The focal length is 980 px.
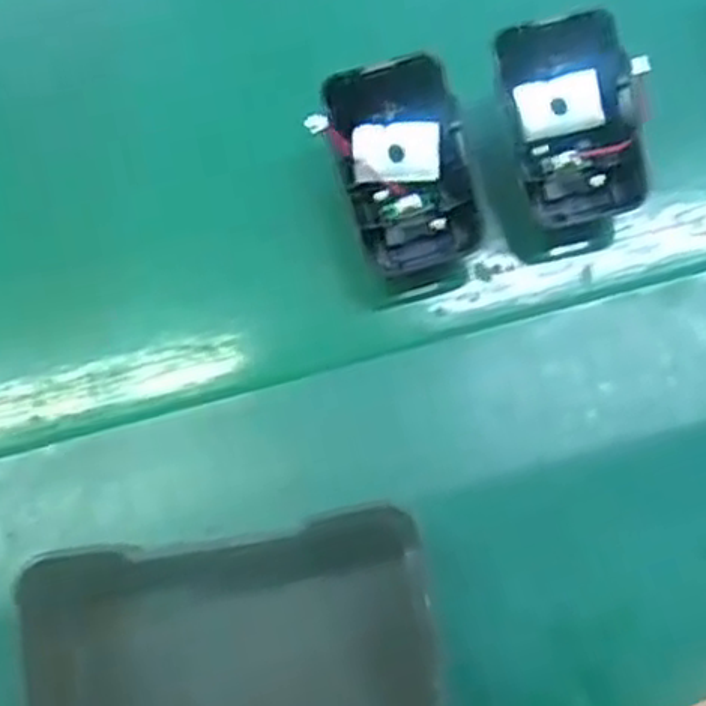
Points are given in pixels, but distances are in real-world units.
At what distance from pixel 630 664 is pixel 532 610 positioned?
33 mm

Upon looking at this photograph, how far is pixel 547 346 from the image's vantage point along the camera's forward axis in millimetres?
331

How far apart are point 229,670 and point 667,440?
0.159m

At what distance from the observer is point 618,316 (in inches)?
13.04

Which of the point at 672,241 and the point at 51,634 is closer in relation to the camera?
the point at 51,634

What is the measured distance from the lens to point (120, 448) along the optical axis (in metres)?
0.331

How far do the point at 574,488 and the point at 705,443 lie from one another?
0.046 m

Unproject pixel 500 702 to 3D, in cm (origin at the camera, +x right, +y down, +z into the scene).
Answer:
(4.5, 10.7, 30.6)

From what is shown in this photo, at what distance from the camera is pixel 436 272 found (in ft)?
1.128

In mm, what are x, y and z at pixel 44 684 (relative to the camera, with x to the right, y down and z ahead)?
(-96, 103, 306)

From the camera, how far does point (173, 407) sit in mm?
340

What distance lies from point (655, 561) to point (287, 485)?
12.0 cm

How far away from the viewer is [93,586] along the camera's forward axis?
1.016 feet

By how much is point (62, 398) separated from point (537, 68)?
0.198 meters

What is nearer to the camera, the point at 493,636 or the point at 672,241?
the point at 493,636

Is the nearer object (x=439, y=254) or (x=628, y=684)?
(x=628, y=684)

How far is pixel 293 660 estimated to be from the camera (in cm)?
31.2

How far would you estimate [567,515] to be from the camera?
0.319m

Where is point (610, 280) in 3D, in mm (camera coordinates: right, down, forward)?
(91, -26, 348)

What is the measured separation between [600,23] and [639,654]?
203 mm

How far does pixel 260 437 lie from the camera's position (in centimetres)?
32.9
